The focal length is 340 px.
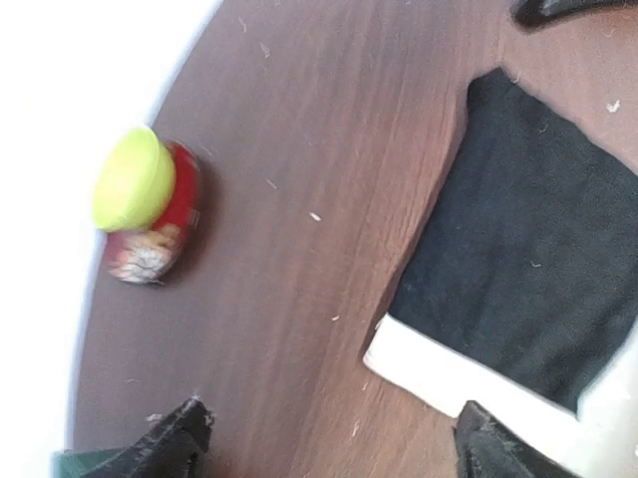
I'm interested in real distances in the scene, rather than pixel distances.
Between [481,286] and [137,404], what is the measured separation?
35.2 centimetres

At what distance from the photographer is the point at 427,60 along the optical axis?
268 millimetres

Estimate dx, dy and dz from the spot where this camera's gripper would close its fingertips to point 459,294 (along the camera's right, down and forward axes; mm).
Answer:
(85, -23, 114)

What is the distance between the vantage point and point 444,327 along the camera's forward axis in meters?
0.205

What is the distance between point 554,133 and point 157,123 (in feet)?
1.501

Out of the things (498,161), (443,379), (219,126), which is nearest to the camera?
(443,379)

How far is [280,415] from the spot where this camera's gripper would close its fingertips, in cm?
17.0

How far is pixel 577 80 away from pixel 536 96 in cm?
4.9

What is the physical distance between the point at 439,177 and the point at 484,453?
203 millimetres

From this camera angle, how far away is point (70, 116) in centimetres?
29.5

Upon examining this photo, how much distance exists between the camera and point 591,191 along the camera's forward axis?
0.191 meters

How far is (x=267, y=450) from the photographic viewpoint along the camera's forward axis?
9.26 inches

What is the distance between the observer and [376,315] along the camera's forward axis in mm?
233

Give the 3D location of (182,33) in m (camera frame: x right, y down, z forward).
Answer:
(-0.216, -0.322, 0.398)

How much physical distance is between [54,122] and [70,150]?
0.041m

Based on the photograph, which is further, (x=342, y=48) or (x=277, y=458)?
(x=342, y=48)

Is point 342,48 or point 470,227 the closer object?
point 470,227

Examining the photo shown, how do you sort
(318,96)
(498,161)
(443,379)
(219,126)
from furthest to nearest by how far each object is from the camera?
(219,126)
(318,96)
(498,161)
(443,379)

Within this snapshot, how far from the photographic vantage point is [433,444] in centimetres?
19.5

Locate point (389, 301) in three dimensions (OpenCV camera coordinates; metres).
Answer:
(0.043, 0.037, 0.232)

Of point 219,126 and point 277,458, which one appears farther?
point 219,126

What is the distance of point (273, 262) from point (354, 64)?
0.207 meters

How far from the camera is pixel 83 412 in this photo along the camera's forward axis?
1.085 feet

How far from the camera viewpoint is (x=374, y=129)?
0.884ft

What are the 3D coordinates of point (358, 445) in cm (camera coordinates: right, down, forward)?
(2.2, 14.1, 21.3)

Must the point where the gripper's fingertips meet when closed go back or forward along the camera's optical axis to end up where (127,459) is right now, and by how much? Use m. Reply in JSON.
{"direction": "back", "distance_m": 0.037}

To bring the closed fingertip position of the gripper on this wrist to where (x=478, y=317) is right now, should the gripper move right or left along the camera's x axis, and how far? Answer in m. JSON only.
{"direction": "right", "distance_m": 0.096}
